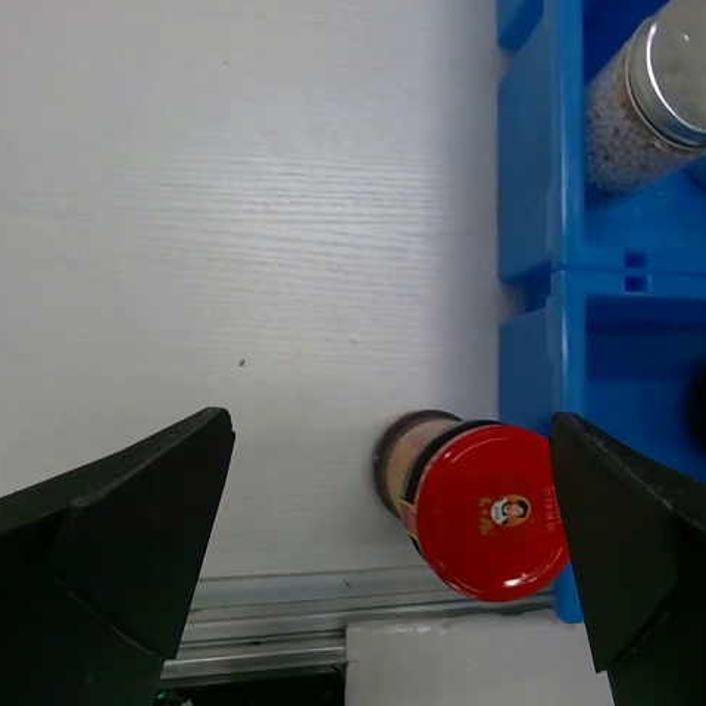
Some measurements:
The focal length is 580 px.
Q1. The bottle @ (x=692, y=80): nearer than 310 mm to the end effector's fingertips?
A1. Yes.

